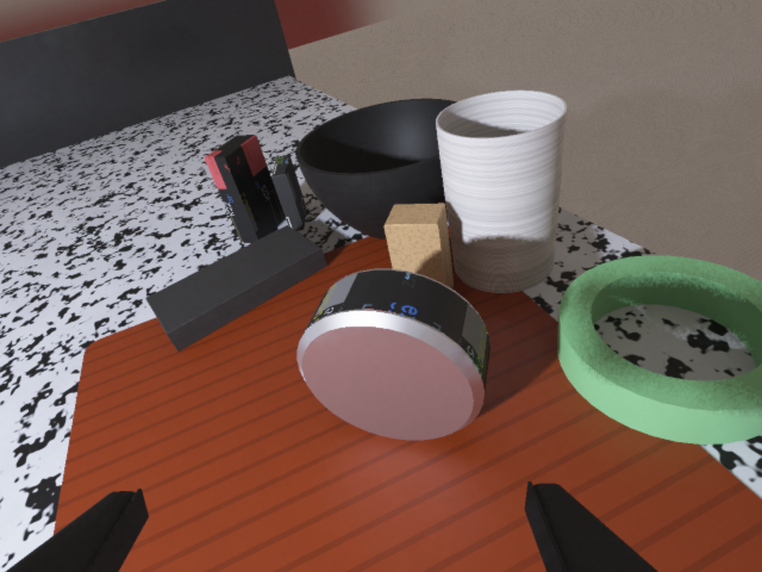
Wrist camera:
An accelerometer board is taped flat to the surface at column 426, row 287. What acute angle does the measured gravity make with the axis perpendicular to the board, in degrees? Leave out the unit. 28
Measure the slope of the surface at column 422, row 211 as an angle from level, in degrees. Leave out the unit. 0
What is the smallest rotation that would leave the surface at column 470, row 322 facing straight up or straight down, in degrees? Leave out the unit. 59
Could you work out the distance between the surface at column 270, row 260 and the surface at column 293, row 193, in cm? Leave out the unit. 7.6
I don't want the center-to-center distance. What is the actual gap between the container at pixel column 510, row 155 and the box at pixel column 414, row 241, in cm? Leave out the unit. 0.5
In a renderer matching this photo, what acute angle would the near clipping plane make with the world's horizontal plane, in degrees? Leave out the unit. 52
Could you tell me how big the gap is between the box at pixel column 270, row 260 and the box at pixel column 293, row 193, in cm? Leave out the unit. 1.8
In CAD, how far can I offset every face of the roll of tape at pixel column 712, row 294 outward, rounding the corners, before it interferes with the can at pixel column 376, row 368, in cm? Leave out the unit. 4.3
